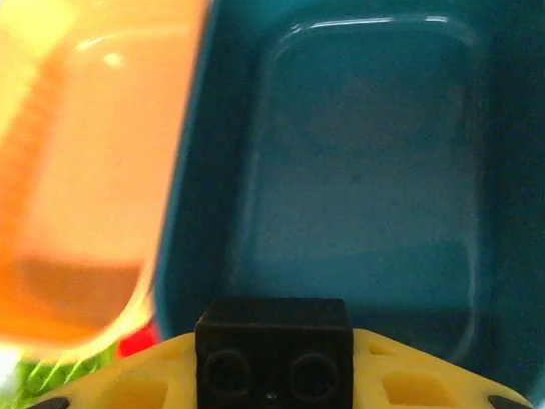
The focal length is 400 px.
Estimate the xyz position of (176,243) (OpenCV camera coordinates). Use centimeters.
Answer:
(-4.6, 1.9, 18.9)

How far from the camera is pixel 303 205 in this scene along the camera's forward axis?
23.8cm

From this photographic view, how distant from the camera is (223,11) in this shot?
22.0 centimetres

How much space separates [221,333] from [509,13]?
22.2 centimetres

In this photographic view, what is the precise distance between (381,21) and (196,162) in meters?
0.153

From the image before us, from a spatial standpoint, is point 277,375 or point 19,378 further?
point 19,378

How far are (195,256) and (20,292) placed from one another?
153mm

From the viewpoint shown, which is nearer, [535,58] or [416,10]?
[535,58]

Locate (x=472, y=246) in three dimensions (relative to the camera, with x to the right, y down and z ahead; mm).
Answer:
(105, 22, 209)

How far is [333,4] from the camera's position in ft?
0.824

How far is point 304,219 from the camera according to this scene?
23.6cm

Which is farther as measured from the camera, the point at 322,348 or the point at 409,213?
the point at 409,213

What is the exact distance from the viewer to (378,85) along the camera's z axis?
0.810ft

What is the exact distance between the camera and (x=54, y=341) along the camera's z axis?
7.72 inches

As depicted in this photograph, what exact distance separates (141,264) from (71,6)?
0.197 m

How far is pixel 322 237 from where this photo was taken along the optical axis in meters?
0.230

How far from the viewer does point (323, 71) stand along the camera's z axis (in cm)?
25.9
